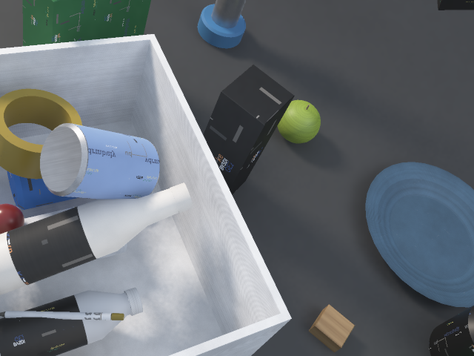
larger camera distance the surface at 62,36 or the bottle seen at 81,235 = the surface at 62,36
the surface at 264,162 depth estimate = 0.90 metres
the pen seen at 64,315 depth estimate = 0.61 metres
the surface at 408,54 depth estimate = 1.16 metres
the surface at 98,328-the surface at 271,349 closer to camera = the surface at 98,328
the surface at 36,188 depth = 0.69 metres
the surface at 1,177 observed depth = 0.75 metres
